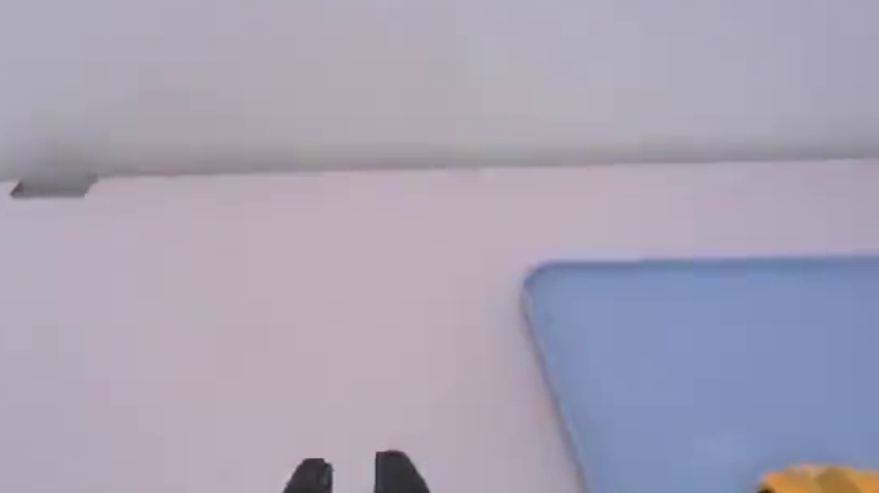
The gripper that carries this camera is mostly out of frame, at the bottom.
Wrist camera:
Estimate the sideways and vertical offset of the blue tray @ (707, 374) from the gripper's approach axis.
19.6 cm to the right, 14.3 cm down
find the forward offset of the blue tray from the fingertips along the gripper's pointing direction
22.3 cm
